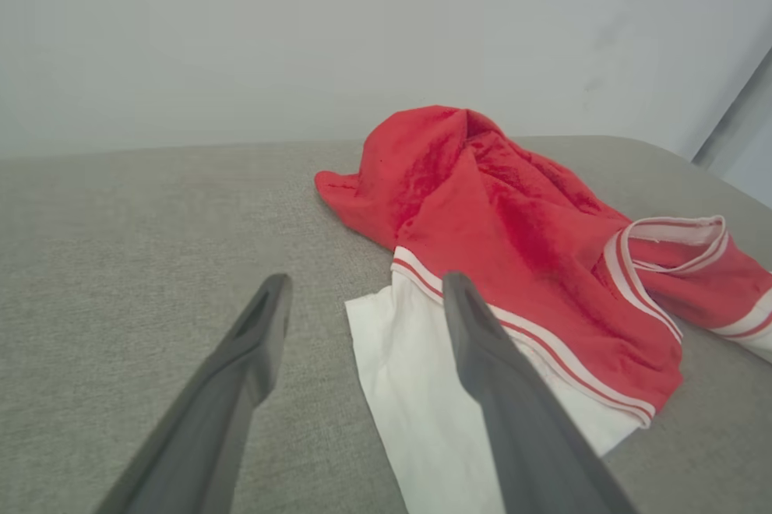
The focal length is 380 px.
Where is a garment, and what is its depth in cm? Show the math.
Location: (479, 209)
Opposite edges: (438, 106), (626, 435)
Apparent span = sqrt((626 - 438)^2 + (435 - 106)^2) = 379 px
True span: about 23.9 cm
Depth = focal length * true span / apparent span = 380 * 23.9 / 379 = 24.0 cm
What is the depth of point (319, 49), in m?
0.511
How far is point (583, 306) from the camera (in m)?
0.224
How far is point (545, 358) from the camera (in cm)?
20.4
